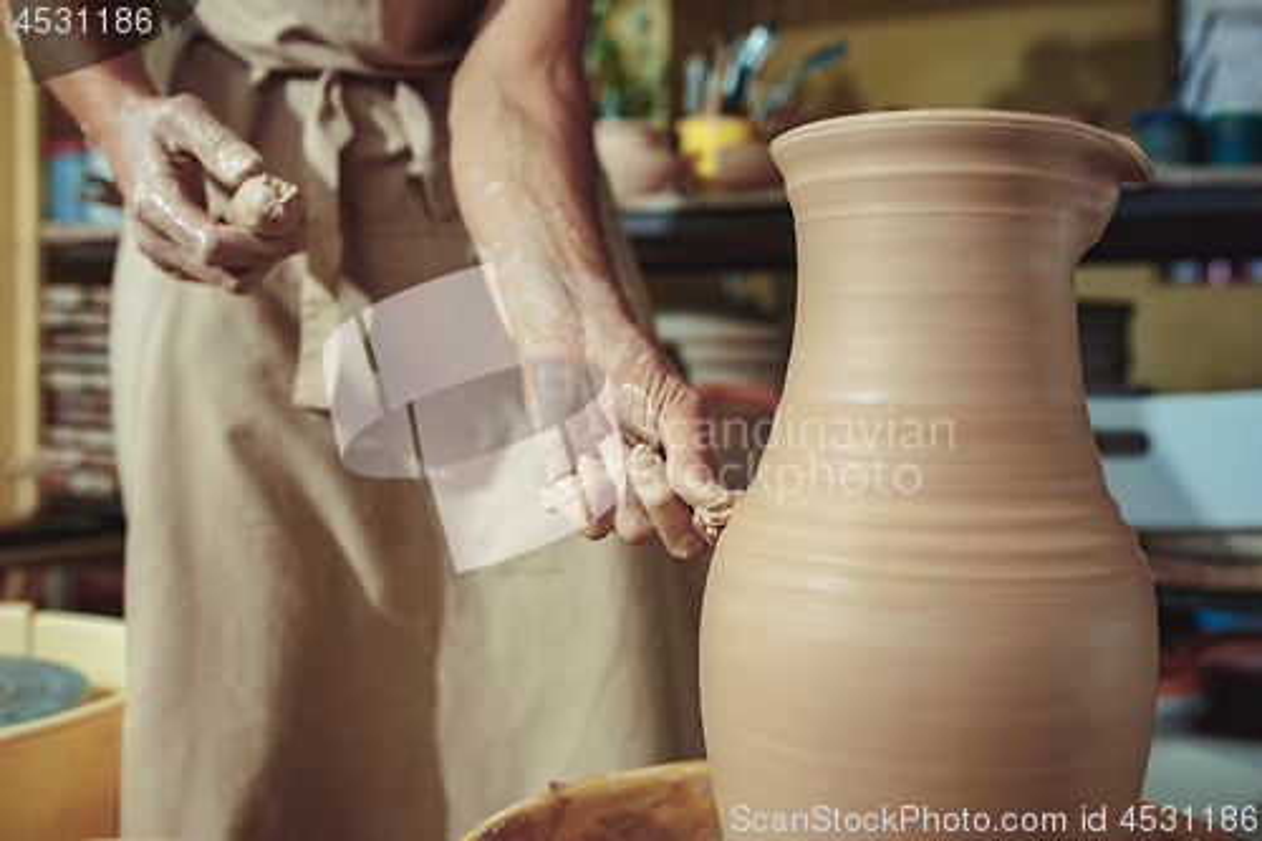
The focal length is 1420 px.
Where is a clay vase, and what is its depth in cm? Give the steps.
Pixel: (935, 501)
Opposite edges: (914, 834), (955, 112)
Apparent span = √((955 - 914)² + (834 - 112)²) = 723 px
Real span ≈ 39.5 cm
Depth = focal length · real span / apparent span = 1420 · 39.5 / 723 = 77.6 cm
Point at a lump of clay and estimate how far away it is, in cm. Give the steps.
Pixel: (266, 205)
Opposite edges: (228, 208), (306, 203)
Apparent span = √((306 - 228)² + (208 - 203)²) = 78 px
Real span ≈ 4.9 cm
Depth = focal length · real span / apparent span = 1420 · 4.9 / 78 = 89.2 cm
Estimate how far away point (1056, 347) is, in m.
0.798
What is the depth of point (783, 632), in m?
0.773
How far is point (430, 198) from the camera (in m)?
1.159
